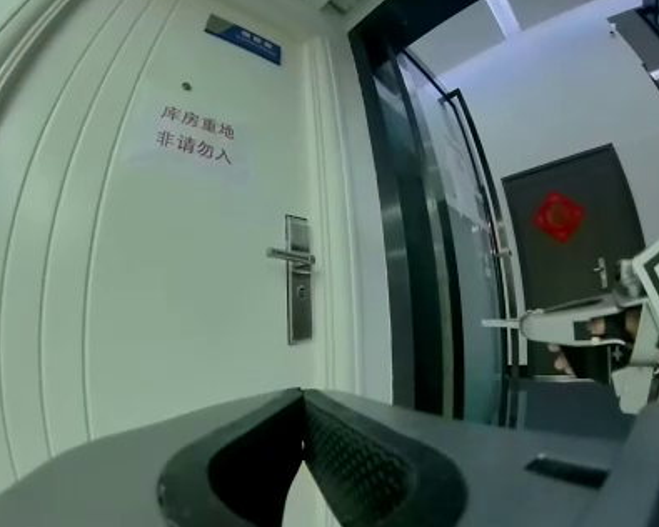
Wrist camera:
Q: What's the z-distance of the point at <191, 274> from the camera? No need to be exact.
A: 46 cm
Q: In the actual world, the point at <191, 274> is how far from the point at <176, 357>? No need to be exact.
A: 17 cm
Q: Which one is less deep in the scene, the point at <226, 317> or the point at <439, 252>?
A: The point at <226, 317>
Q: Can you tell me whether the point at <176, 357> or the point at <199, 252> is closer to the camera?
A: The point at <176, 357>
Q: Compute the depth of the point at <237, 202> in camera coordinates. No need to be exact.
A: 58 cm
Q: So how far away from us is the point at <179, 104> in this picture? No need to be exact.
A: 51 cm
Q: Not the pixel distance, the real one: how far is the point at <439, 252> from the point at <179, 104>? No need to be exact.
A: 90 cm
